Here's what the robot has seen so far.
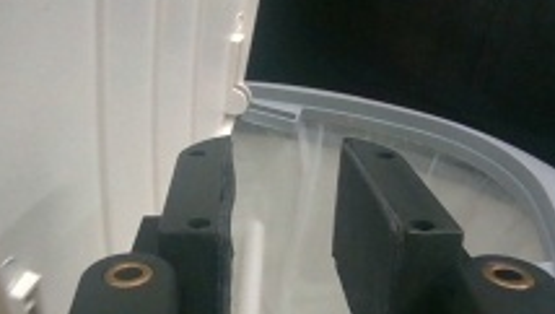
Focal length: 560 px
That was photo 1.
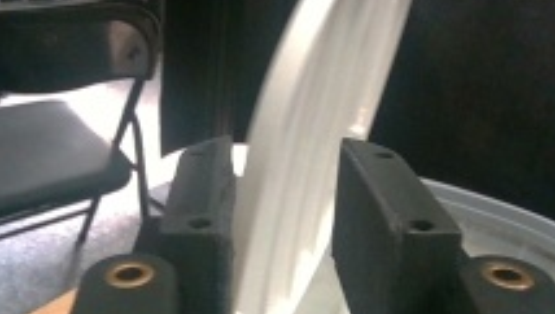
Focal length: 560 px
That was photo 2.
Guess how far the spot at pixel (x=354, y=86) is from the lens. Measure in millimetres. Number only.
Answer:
241
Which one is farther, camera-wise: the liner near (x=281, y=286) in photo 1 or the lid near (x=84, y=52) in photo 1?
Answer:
liner
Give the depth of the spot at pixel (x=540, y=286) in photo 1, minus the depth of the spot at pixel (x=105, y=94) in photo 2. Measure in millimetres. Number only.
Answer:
-1843
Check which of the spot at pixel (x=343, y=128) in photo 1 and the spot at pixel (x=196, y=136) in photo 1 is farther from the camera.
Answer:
spot at pixel (x=343, y=128) in photo 1
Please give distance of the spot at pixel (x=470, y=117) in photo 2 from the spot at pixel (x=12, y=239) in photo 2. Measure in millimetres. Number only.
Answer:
1176
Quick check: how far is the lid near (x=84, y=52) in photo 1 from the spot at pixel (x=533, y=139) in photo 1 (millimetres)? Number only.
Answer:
1273
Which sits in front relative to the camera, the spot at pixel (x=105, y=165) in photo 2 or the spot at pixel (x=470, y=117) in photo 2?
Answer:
spot at pixel (x=105, y=165) in photo 2
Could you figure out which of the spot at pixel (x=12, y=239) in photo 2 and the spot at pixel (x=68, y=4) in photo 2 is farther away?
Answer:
spot at pixel (x=12, y=239) in photo 2
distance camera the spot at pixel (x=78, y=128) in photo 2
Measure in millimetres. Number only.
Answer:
1135
